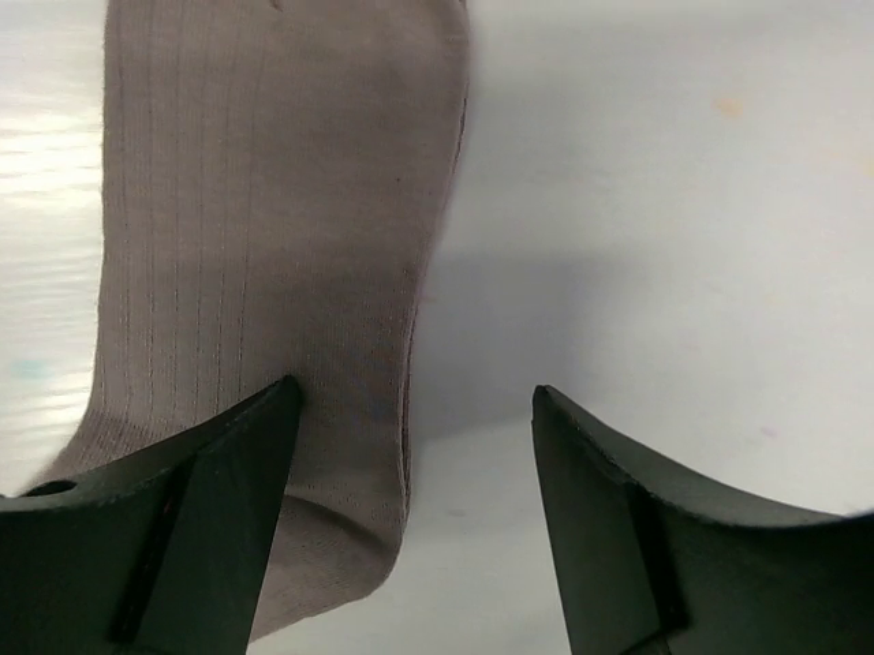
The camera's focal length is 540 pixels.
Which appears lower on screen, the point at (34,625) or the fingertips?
the point at (34,625)
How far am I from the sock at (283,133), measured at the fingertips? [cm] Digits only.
7.6
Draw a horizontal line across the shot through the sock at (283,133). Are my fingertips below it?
yes
